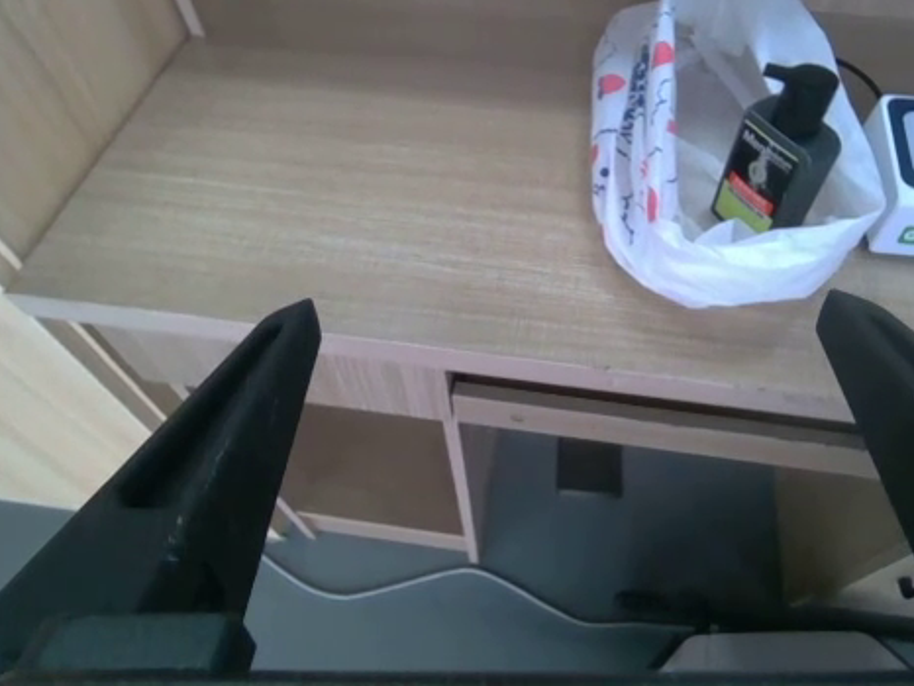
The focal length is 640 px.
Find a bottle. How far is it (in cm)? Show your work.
Pixel: (787, 147)
Opposite edges: (740, 129), (830, 169)
Size in the image = √((830 − 740)² + (169 − 129)²) = 98 px
True size ≈ 6.6 cm
Distance = focal length × true size ÷ size in the image = 640 × 6.6 ÷ 98 = 43.1 cm
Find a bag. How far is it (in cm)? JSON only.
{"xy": [687, 48], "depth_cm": 61.0}
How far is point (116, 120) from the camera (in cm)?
56.4
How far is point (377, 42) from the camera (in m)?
0.644
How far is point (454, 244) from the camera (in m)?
0.502
